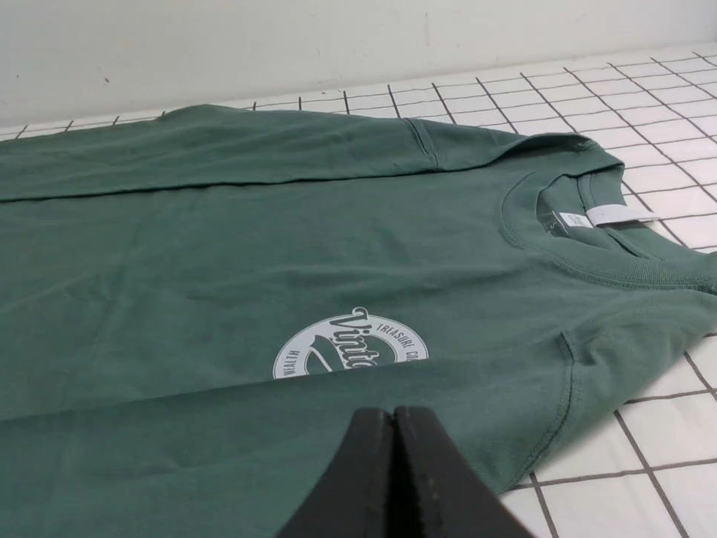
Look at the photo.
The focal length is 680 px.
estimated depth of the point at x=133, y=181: 0.564 metres
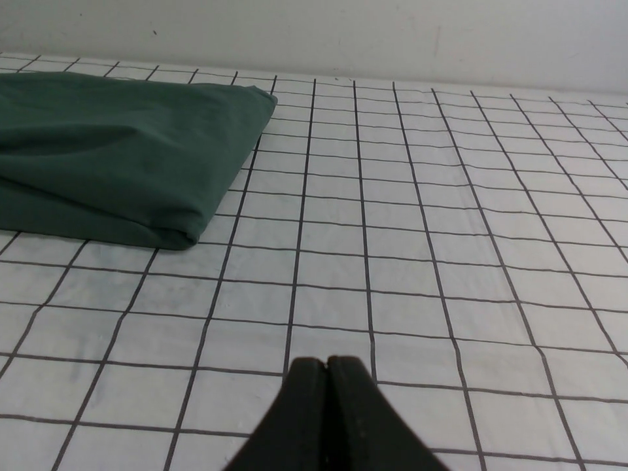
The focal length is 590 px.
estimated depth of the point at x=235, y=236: 0.421 metres
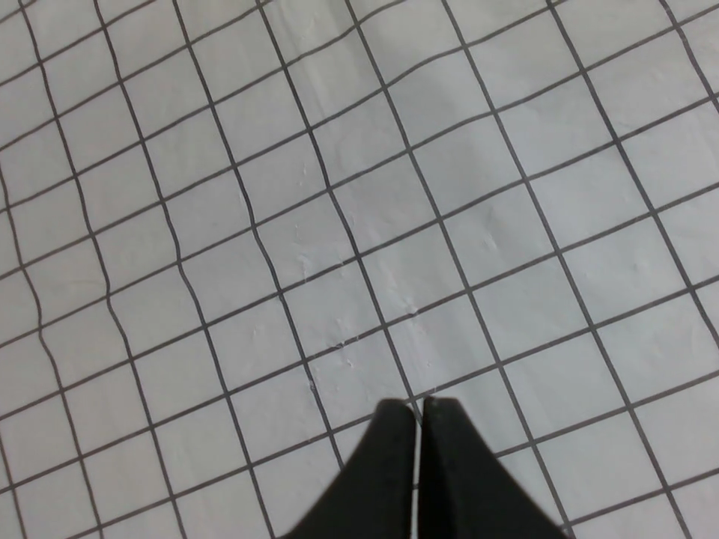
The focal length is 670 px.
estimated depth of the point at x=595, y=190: 0.323 metres
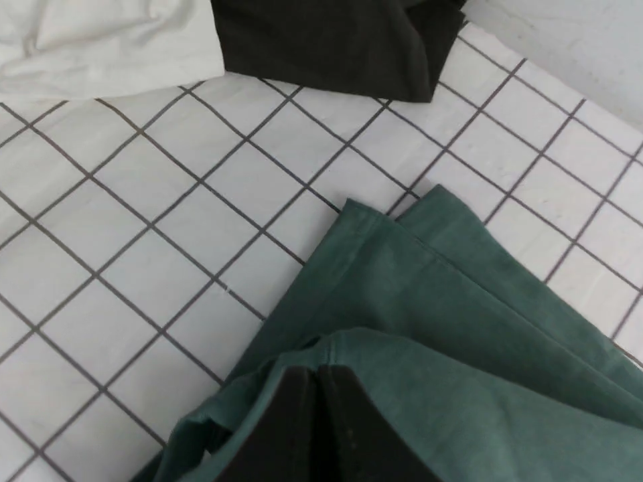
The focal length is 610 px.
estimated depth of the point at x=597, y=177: 0.379 metres
